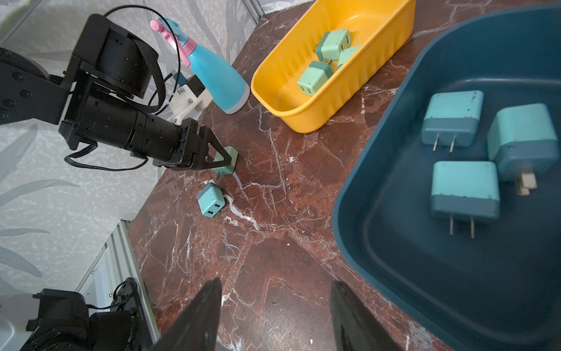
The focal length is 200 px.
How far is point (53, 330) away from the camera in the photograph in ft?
0.85

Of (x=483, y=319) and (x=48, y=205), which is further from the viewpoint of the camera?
(x=48, y=205)

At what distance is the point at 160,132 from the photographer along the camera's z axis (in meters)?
0.27

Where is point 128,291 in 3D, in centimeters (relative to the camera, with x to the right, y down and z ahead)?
(-29.6, 21.7, 40.2)

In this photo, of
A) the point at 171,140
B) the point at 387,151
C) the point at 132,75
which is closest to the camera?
the point at 387,151

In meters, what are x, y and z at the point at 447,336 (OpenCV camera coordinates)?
(0.102, 0.087, 0.116)

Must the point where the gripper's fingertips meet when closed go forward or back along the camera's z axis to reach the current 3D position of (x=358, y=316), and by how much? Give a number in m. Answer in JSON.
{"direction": "back", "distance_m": 0.025}

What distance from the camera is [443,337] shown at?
116 millimetres

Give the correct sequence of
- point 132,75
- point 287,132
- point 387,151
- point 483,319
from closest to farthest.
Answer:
point 483,319 < point 387,151 < point 132,75 < point 287,132

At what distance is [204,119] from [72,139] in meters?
0.34

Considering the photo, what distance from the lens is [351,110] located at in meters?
0.29

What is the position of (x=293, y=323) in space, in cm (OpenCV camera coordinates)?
(2.2, 15.6, 22.4)

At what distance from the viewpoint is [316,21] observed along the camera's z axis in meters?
0.35

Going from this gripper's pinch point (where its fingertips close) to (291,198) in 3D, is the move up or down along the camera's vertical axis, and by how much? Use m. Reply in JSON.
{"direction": "up", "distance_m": 0.021}

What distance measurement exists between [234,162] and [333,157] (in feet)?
0.62

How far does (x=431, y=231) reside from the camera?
18.7 cm

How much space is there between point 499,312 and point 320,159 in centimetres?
21.1

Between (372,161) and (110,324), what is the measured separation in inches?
18.02

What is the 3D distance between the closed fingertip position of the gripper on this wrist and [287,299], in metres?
0.17

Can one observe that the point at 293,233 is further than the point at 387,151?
Yes

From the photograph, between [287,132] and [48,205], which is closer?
[287,132]

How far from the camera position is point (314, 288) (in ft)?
0.74

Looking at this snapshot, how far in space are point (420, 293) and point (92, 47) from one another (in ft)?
1.29

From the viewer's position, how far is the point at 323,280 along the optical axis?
22.5 cm

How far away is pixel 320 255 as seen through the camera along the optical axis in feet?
0.78

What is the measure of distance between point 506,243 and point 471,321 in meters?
0.07

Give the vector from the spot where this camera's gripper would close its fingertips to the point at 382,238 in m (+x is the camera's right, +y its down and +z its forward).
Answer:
(0.113, 0.009, 0.110)
